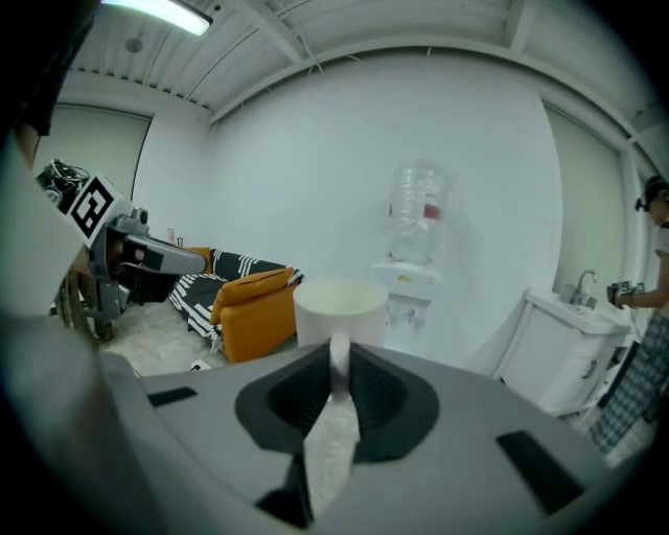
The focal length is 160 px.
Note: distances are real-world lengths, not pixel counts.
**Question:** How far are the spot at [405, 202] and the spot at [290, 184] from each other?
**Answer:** 102.4 centimeters.

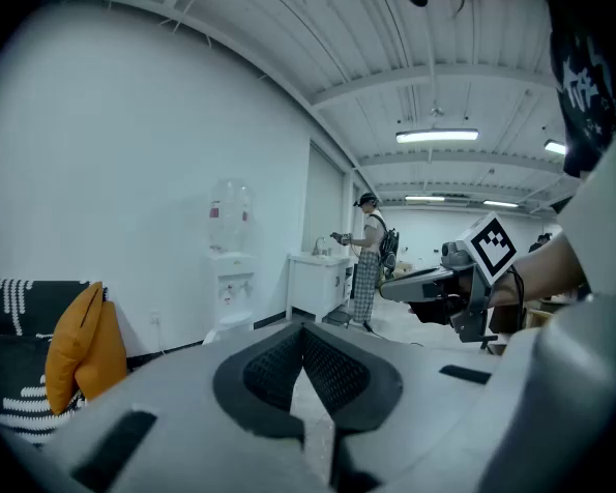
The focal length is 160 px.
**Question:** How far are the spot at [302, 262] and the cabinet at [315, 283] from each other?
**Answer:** 26.4 centimeters.

